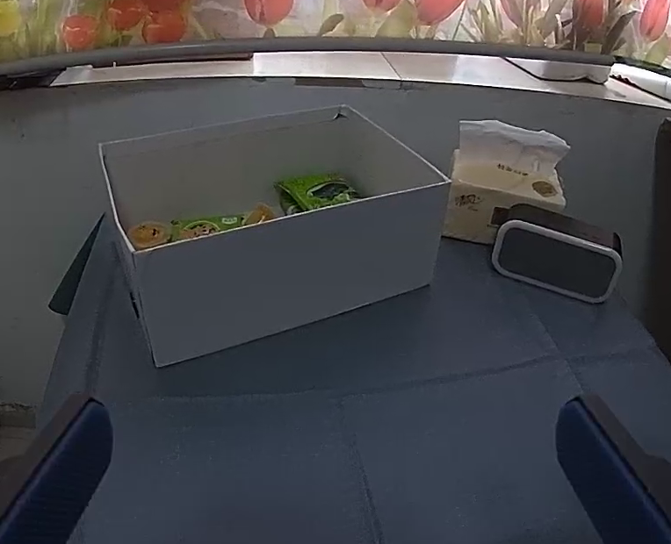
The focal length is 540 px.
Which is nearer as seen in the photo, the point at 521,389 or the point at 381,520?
the point at 381,520

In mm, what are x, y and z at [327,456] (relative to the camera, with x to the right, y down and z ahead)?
(-6, 137, 384)

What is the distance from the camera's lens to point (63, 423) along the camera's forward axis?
93 millimetres

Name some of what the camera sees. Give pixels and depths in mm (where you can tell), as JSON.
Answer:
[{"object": "green snack packet", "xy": [316, 191]}, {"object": "open white rectangular cardboard box", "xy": [285, 286], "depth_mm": 453}, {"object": "flat green wrapped snack", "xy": [205, 225]}, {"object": "round yellow-orange snack cup", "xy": [147, 234]}, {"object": "pale yellow tissue pack", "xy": [508, 197], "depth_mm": 571}]

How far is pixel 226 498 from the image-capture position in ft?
1.140

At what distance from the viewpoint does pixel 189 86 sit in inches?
25.81

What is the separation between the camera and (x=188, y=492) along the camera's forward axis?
34.8cm

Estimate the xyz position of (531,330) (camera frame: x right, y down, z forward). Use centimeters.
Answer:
(19.2, 5.9, 50.4)

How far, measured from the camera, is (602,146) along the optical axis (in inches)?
30.75

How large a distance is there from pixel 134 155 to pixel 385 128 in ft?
1.154

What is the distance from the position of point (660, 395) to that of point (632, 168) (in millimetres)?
519

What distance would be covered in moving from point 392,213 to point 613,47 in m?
0.551

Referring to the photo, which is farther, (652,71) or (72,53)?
(652,71)

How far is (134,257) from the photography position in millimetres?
365

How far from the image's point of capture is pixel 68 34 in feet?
1.796

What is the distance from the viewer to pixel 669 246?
0.939m

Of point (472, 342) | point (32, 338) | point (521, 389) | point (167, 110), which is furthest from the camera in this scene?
point (32, 338)

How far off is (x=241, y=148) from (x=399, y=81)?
0.248 metres
